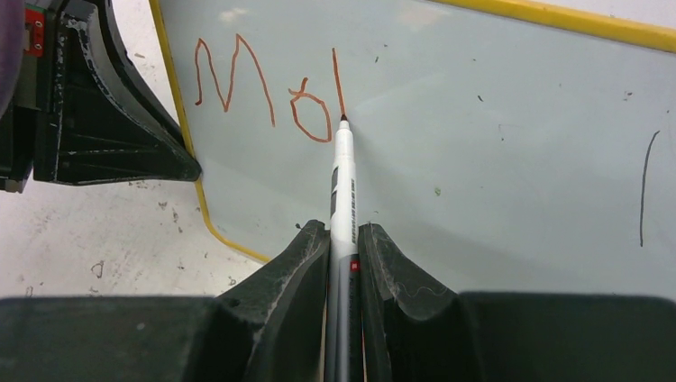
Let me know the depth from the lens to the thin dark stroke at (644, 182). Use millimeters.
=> The z-distance from the camera to the thin dark stroke at (644, 182) is 142 millimeters.
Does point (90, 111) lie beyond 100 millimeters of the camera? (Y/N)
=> Y
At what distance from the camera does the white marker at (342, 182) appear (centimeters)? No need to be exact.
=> The white marker at (342, 182) is at a depth of 15 centimeters.
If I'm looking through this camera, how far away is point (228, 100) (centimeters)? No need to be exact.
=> Measured from the camera, point (228, 100) is 21 centimeters away.
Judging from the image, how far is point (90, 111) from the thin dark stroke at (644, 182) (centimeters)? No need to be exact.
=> Straight-line distance, point (90, 111) to the thin dark stroke at (644, 182): 25 centimeters.
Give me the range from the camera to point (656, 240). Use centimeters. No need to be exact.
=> The camera is separated from point (656, 240) by 15 centimeters.
